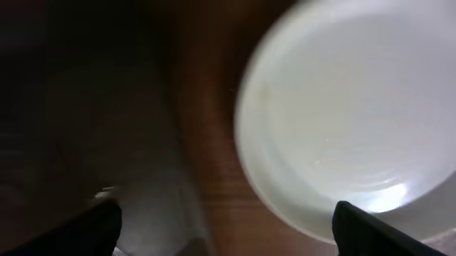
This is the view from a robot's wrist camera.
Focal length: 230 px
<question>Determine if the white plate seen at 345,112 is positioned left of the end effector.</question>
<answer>No.</answer>
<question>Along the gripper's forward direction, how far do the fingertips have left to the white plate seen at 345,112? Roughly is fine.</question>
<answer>Roughly 9 cm.</answer>
